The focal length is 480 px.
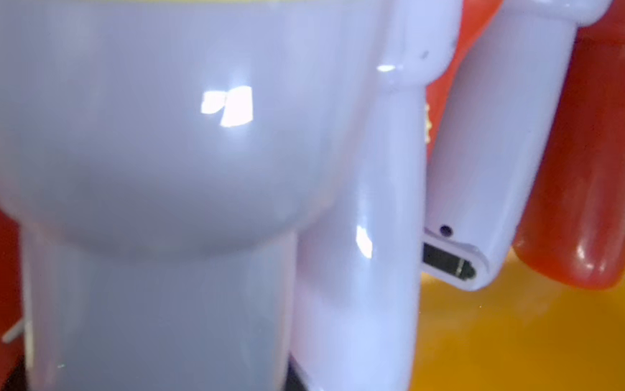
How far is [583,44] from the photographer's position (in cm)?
21.6

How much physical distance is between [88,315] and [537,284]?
0.246 metres

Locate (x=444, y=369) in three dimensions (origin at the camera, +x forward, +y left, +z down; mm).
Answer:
(246, -49, 65)

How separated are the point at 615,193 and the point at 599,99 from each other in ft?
0.115

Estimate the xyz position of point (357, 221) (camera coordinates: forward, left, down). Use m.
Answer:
(0.132, -0.009, 0.005)

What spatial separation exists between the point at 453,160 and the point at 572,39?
0.188ft

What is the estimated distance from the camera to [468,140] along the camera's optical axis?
195mm

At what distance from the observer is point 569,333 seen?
0.874 ft

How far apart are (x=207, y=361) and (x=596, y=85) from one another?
8.00 inches

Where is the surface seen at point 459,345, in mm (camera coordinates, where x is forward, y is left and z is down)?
(252, -57, 57)

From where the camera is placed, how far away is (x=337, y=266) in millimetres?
136

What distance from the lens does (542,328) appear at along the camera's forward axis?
10.55 inches

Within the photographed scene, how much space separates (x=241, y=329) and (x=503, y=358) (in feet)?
0.706

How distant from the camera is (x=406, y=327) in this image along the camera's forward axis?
0.153 metres

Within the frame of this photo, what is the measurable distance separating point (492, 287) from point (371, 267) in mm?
137

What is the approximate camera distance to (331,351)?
0.476 feet

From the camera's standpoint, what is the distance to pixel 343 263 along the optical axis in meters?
0.135

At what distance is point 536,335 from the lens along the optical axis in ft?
0.869
